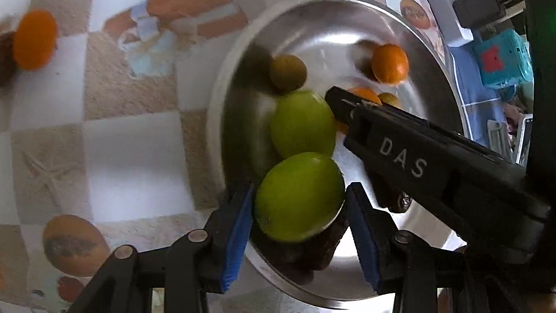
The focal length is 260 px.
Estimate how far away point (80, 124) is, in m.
0.115
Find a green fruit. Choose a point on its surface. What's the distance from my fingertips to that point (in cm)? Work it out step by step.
Where the fingertips would meet: at (296, 186), depth: about 13.1 cm
Green fruit: at (301, 194), depth: about 10.3 cm
Forward = object depth - fingertip depth = 10.3 - 13.1 = -2.8 cm
Right of the fingertips: about 0.2 cm
Down from the fingertips: about -0.4 cm
Distance = sqrt(forward^2 + right^2 + down^2) = sqrt((-2.8)^2 + 0.2^2 + (-0.4)^2) = 2.8 cm
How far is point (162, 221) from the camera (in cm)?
12.7
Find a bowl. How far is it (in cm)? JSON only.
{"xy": [333, 32], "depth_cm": 19.4}
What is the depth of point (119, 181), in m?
0.121
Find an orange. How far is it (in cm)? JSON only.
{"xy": [389, 60], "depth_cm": 19.4}
